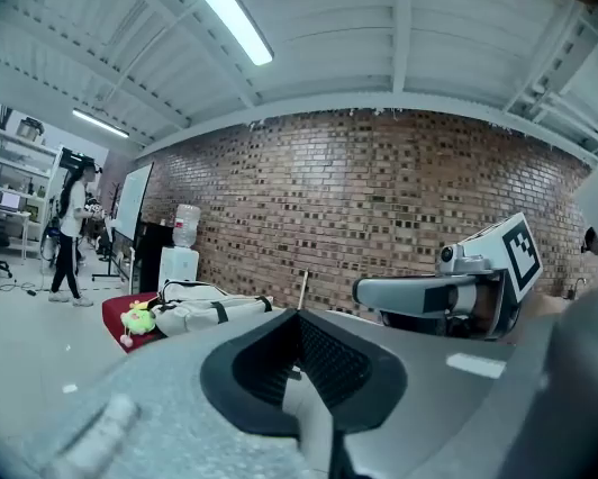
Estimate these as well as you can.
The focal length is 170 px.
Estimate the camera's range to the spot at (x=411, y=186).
1.17 m
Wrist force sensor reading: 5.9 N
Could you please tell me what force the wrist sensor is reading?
5.9 N
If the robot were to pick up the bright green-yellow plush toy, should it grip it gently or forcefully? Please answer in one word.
Gently
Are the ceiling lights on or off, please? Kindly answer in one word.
On
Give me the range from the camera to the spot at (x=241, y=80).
1.43 m
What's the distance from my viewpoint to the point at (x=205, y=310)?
0.40 m
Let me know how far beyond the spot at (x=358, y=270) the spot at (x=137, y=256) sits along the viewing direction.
0.34 m
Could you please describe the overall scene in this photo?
This is an indoor workspace with a brick wall, a white ceiling and bright strip lights. Dark gripper jaws are in the foreground over a grey surface, with another robotic device bearing a black-and-white marker to the right. On the left, a person is walking near some shelves, and a pale bag with a bright plush toy rests on something red.
